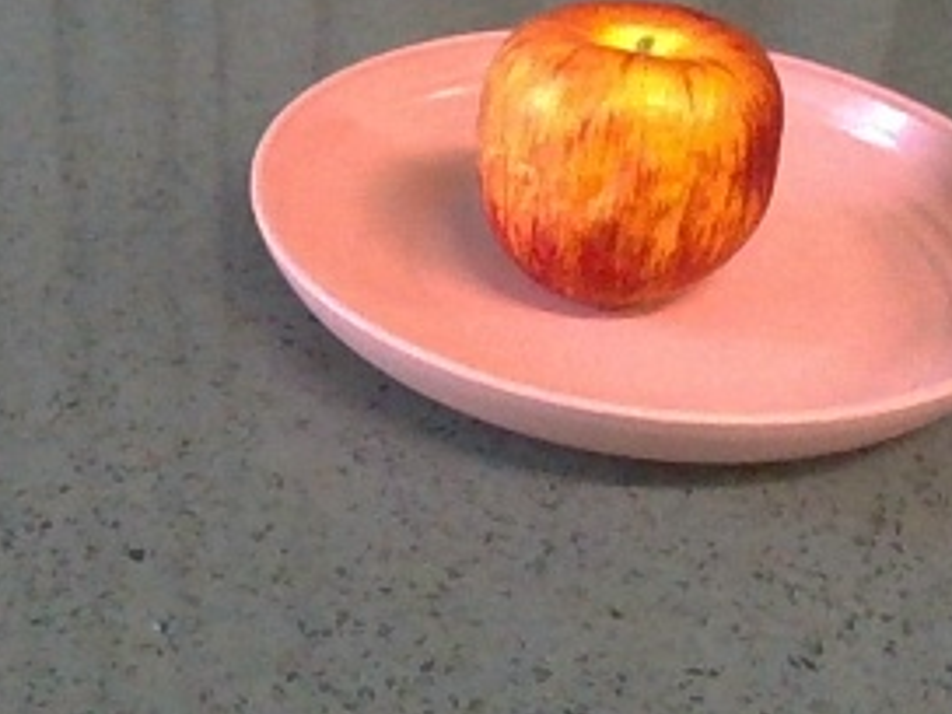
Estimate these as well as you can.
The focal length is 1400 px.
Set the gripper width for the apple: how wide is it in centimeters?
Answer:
6.5 centimeters
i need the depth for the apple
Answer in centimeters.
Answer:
29.5 centimeters
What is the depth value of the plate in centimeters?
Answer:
32.6 centimeters
